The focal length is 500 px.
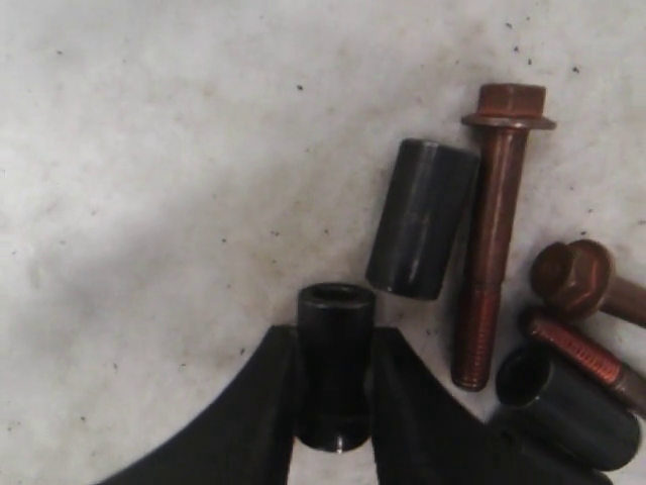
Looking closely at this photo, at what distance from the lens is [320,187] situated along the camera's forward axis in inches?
4.63

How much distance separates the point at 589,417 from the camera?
123 millimetres

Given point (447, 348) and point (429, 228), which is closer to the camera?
point (429, 228)

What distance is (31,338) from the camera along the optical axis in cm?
11.3

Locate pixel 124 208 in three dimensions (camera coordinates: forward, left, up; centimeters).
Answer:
(11.2, 4.4, 0.3)

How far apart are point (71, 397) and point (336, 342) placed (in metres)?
0.065

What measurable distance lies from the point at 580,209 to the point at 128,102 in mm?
112

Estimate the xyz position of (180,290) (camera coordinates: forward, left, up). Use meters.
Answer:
(0.117, 0.034, -0.016)

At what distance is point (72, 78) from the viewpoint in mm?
106

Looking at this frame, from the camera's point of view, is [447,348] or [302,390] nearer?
[302,390]

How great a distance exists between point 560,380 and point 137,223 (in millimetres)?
106

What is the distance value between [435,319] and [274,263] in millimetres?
44

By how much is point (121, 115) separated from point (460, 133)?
0.078 m

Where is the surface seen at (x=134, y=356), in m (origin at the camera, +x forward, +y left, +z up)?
(0.118, 0.044, -0.032)

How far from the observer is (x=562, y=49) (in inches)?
4.76

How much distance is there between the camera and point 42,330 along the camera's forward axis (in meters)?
0.114

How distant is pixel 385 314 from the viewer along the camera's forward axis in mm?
126

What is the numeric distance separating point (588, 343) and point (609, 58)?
71 mm

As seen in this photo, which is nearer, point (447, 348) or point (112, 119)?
point (112, 119)

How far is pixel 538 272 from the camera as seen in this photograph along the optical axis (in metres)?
0.124

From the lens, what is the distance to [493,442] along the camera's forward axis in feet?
0.233
